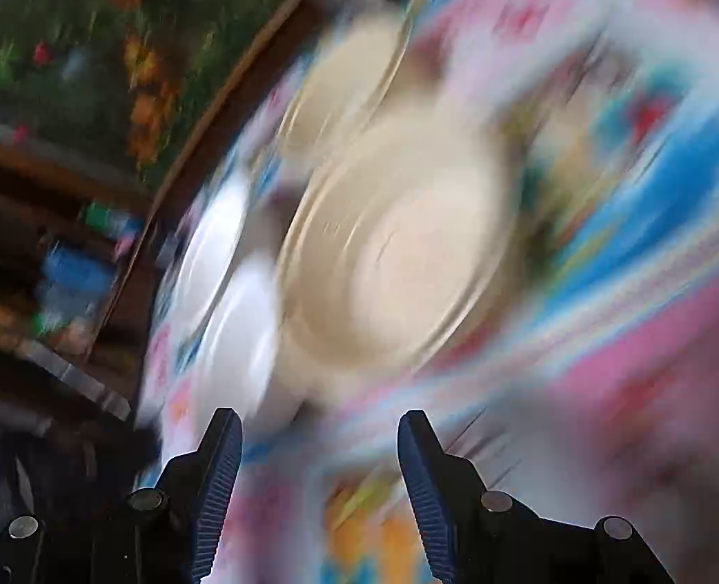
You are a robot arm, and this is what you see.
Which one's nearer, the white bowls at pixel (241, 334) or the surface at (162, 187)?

the white bowls at pixel (241, 334)

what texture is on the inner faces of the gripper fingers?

Fine parallel ridges

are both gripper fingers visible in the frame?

Yes, both fingers show along the bottom edge.

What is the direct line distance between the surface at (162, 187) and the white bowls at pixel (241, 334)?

around 53.2 inches

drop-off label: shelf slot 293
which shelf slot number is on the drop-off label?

Slot 293

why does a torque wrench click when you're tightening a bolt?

It clicks to signal that the set torque has been reached.

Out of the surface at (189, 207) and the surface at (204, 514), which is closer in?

the surface at (204, 514)

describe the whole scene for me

A gripper with two dark fingers is facing a table with a colorful cloth, where cream and white bowl-like dishes are set out. The shot is tilted and motion-blurred. A darker, cluttered area is visible off to the left.

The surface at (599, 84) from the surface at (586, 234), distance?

around 3.3 inches

